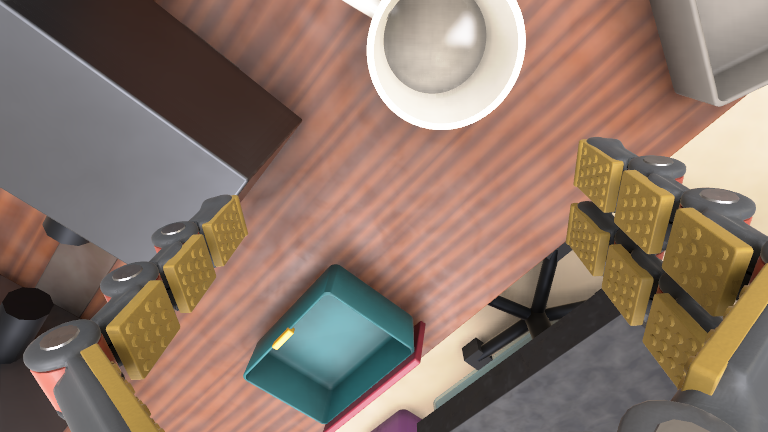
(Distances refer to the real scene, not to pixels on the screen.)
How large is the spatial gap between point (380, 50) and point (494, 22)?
7.9 centimetres

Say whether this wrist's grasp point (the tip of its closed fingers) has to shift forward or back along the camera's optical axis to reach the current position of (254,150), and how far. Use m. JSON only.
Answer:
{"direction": "forward", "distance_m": 0.088}

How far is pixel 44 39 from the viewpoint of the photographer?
0.656 ft

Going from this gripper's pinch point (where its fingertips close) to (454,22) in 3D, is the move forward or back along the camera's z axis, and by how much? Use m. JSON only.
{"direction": "forward", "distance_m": 0.142}

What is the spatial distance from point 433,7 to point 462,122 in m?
0.11

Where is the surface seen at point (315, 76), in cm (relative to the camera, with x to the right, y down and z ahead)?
(-5.6, -11.4, 33.8)

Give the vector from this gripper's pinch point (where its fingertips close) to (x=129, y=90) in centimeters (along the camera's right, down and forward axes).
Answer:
(-13.8, -5.9, 4.4)

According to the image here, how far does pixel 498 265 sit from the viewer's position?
41.2 centimetres

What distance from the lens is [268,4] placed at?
0.32 m

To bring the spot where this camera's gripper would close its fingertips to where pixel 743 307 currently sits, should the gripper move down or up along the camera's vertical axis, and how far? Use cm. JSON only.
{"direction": "down", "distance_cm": 2.1}

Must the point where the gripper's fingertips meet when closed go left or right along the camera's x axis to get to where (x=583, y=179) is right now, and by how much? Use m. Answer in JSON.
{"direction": "right", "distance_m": 0.065}

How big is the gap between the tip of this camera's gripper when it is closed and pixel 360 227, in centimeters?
23.3

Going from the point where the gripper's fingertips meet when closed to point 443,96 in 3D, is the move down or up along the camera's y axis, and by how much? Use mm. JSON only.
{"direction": "up", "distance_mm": 87}

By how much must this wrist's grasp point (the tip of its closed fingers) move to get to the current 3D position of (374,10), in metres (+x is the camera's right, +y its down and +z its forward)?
(-0.013, -0.113, 0.071)

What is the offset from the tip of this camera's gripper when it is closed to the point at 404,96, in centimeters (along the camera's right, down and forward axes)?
(0.7, -7.9, 12.4)

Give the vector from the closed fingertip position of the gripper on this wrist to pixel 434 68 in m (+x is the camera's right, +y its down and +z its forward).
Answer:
(0.032, -0.111, 0.157)

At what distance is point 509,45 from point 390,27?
10.2cm

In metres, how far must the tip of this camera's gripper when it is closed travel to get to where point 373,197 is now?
0.22

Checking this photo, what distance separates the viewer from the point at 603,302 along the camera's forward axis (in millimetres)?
801

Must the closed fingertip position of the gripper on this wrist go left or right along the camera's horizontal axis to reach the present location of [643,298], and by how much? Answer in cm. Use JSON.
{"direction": "right", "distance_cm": 6.9}
